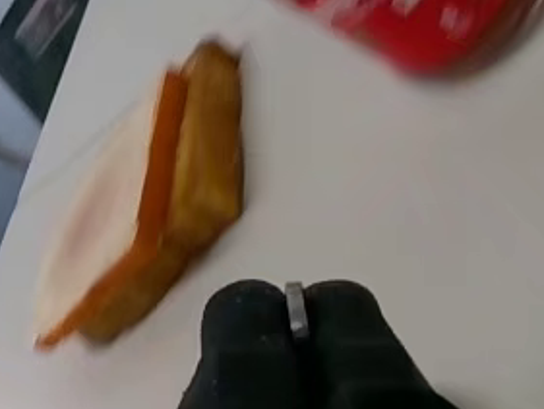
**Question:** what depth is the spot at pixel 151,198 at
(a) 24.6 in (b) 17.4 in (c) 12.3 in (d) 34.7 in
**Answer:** c

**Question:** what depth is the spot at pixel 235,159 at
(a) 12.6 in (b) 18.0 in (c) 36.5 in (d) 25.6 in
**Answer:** a

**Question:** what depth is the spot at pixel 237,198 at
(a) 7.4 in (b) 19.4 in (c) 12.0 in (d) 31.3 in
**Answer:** c

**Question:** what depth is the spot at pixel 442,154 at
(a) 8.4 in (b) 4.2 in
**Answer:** a

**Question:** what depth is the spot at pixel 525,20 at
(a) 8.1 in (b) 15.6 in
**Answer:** a

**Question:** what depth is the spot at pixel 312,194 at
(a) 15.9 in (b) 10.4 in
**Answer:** b

